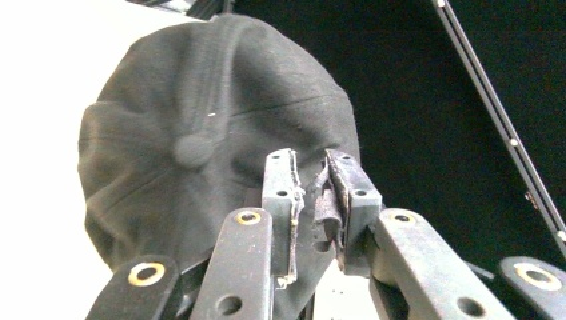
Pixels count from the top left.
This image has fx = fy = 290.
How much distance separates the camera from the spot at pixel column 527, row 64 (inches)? About 33.8 inches.
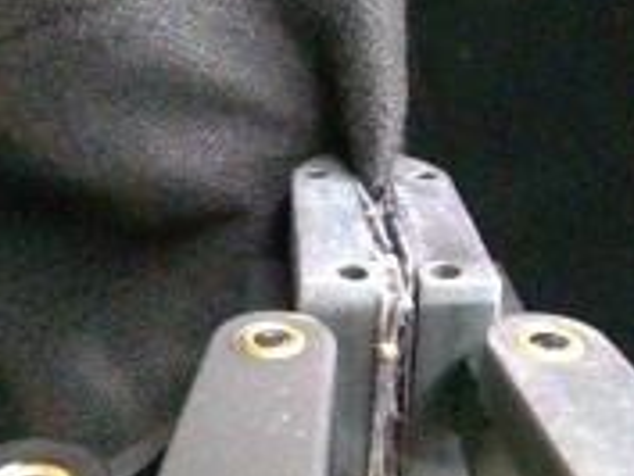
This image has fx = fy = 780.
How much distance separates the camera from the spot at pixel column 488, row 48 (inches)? About 46.9 inches.
